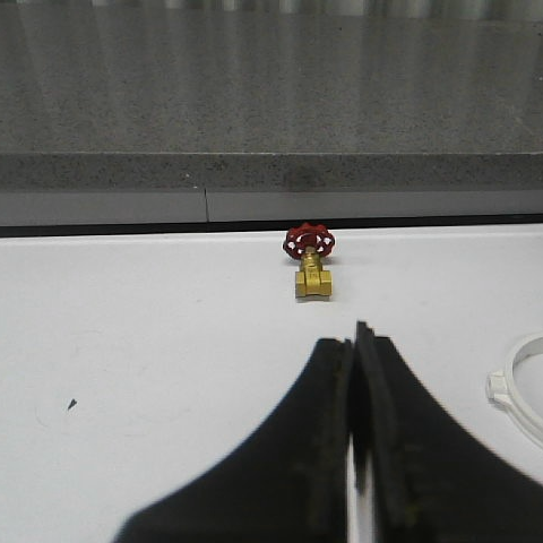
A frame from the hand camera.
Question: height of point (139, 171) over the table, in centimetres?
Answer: About 7.8 centimetres

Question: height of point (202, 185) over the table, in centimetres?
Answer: About 6.0 centimetres

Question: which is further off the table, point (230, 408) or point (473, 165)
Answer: Point (473, 165)

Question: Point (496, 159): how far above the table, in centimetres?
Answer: About 8.5 centimetres

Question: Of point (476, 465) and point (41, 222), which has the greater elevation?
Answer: Point (476, 465)

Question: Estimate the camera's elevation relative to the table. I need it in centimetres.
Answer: About 34.1 centimetres

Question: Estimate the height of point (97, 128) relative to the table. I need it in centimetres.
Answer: About 9.7 centimetres

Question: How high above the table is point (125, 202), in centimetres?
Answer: About 3.8 centimetres

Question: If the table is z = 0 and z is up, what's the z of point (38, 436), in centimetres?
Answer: About 0.0 centimetres

